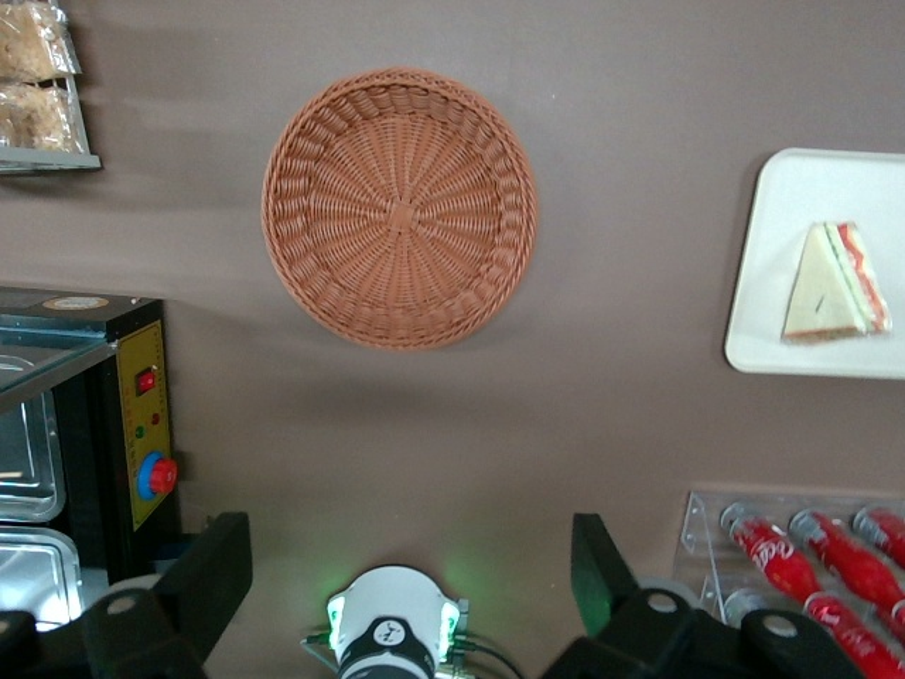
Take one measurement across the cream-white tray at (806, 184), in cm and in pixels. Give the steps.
Actual span ≈ 27.0 cm
Edge pixels: (814, 374), (824, 150)
Span in the image = √((824 - 814)² + (374 - 150)²) = 224 px
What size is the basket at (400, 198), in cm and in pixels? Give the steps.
Actual span ≈ 29.0 cm
Edge pixels: (399, 68), (399, 348)
Span in the image = 348 - 68 = 280 px
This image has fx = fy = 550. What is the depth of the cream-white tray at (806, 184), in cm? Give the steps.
Distance from the camera = focal length · actual span / span in the image = 550 · 27.0 / 224 = 66.3 cm
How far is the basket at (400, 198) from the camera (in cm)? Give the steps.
Distance from the camera = focal length · actual span / span in the image = 550 · 29.0 / 280 = 57.0 cm
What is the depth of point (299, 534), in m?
0.76
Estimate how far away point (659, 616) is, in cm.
10.0
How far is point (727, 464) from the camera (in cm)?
73.4
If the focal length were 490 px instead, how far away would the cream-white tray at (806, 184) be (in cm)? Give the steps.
Distance from the camera = focal length · actual span / span in the image = 490 · 27.0 / 224 = 59.1 cm
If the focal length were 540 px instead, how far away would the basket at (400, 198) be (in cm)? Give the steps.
Distance from the camera = focal length · actual span / span in the image = 540 · 29.0 / 280 = 55.9 cm
